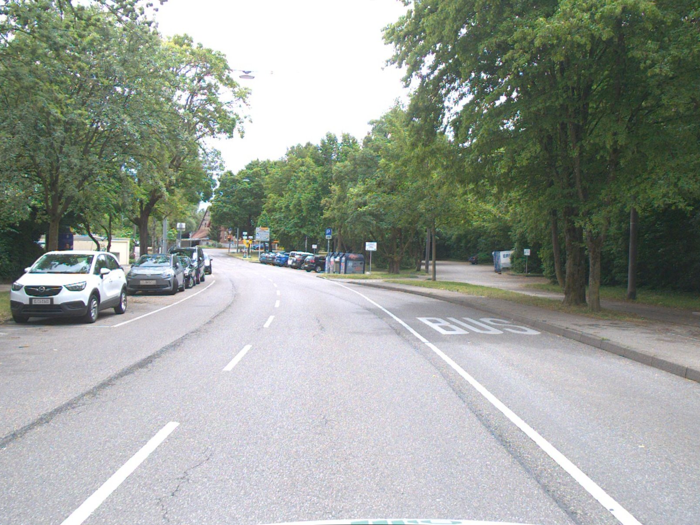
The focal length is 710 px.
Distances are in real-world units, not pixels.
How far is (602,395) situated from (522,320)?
9.70 meters

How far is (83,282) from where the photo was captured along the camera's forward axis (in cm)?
1597

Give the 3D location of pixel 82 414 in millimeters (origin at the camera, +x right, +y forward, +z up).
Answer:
(-2604, 6959, -1410)

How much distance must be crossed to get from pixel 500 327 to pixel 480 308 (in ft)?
17.7

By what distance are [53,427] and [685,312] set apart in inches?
787

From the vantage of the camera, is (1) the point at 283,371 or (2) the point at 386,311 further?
(2) the point at 386,311

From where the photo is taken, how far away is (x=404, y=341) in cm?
1331

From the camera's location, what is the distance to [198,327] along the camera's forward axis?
51.4ft

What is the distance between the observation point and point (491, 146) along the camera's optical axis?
23.1 metres

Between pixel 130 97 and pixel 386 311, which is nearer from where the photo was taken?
pixel 386 311

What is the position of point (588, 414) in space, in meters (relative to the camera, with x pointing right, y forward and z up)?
(2.43, 7.16, -1.47)

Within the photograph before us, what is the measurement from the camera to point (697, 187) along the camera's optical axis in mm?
16567

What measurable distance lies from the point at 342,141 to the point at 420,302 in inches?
1978

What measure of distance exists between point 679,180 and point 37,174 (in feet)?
62.1

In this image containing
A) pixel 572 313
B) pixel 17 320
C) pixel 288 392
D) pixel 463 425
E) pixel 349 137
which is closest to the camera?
pixel 463 425

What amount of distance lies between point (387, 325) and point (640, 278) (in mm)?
21409

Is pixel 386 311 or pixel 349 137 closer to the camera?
pixel 386 311

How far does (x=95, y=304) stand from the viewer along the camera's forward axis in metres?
16.3

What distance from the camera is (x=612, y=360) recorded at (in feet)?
35.6

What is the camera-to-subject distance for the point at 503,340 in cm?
1340

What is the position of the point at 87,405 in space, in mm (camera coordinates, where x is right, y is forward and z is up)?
(-2725, 7414, -1413)

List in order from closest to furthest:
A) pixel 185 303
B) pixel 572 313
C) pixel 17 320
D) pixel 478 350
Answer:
pixel 478 350 → pixel 17 320 → pixel 572 313 → pixel 185 303

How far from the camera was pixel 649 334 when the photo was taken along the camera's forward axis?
13.5 m
